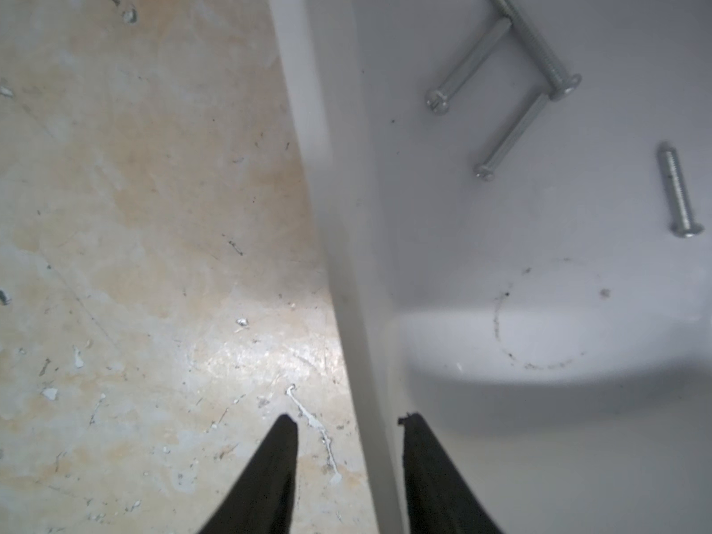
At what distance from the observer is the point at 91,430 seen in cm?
13.3

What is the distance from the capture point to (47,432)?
0.13 m

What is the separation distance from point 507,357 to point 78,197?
0.608ft

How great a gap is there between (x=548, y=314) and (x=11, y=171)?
0.717ft

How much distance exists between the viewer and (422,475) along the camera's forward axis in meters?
0.07

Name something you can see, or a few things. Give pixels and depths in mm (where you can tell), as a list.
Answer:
- screws (514,136): 112 mm
- white wall (317,138)

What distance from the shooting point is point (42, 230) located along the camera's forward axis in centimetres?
11.0

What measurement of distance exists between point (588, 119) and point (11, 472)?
29.3cm

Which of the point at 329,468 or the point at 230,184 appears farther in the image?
the point at 329,468

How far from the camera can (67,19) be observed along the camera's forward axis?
0.10 meters

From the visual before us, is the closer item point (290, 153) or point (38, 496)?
point (290, 153)

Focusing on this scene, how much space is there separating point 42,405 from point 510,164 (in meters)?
0.23

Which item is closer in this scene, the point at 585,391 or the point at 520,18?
the point at 520,18

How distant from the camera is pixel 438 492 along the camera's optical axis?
6.6cm

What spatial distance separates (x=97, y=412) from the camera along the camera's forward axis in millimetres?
131

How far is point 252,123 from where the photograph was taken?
107 millimetres

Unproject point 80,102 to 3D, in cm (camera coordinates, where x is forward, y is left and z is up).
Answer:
(10.1, 10.1, 5.6)

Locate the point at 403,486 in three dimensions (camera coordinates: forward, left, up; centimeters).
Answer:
(8.9, -1.4, -5.9)
